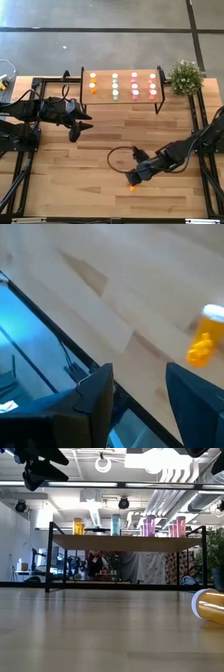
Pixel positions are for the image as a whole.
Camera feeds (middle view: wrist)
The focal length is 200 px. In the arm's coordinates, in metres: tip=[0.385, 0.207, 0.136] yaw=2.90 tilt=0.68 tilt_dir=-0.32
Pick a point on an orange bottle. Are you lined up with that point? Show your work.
Orange bottle: pixel (210, 336)
Where the gripper would land, going straight down: (211, 326)
Gap right in the image ~ -0.002 m
Gap up in the image ~ -0.013 m
Image right, in the arm's axes = (cos(yaw), sin(yaw)) = (cos(2.90), sin(2.90)) = (-0.971, 0.239)
Image up, in the arm's axes = (-sin(yaw), cos(yaw)) = (-0.239, -0.971)
Move = gap right * image right + gap up * image up = -0.002 * (-0.971, 0.239) + (-0.013) * (-0.239, -0.971) = (0.005, 0.012) m
Target = tip + move = (0.385, 0.207) + (0.005, 0.012) = (0.390, 0.219) m
Distance to move = sqrt(0.005**2 + 0.012**2) = 0.013 m
Lined up (within 0.02 m)? 0.013 < 0.02, so yes
